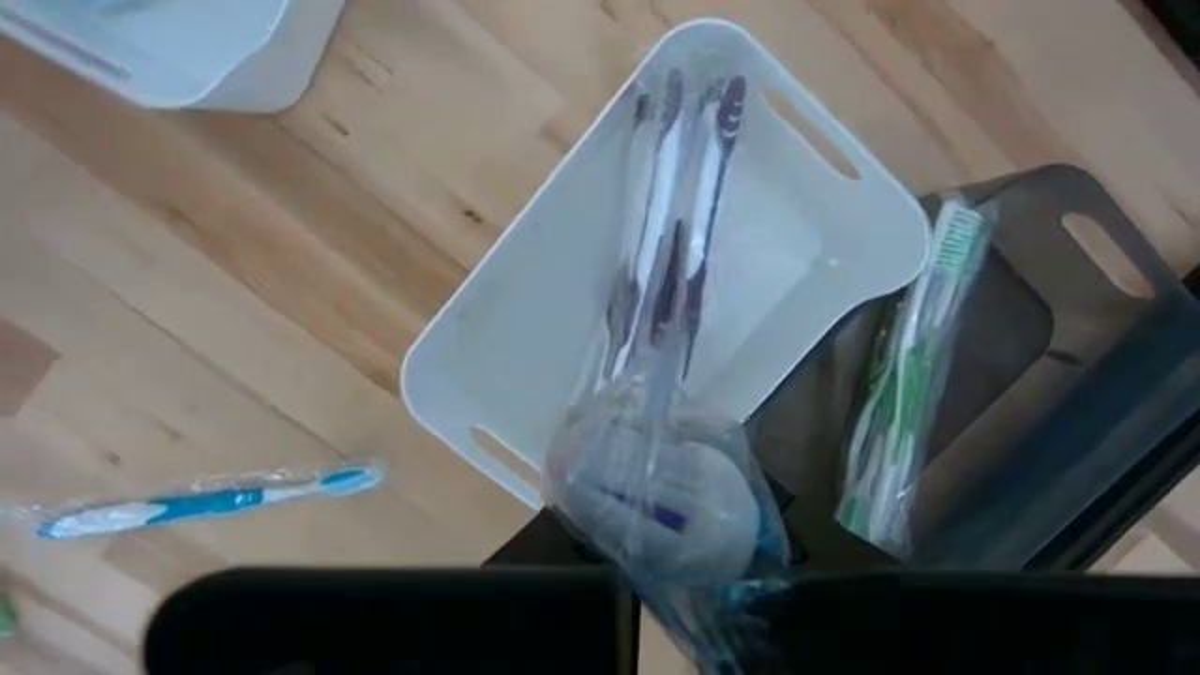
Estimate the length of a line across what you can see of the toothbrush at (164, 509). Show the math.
Physical size ≈ 18.6 cm
Endpoints: (39, 528), (380, 477)
Size in the image = √((380 - 39)² + (528 - 477)²) = 345 px
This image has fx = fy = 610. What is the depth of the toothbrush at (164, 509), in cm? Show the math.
Distance = focal length × physical size / size in the image = 610 × 18.6 / 345 = 32.9 cm
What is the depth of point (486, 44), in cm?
29.3
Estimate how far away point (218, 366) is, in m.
0.317
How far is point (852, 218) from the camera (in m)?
0.274
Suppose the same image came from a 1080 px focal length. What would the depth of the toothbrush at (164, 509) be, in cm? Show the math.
Distance = focal length × physical size / size in the image = 1080 × 18.6 / 345 = 58.2 cm
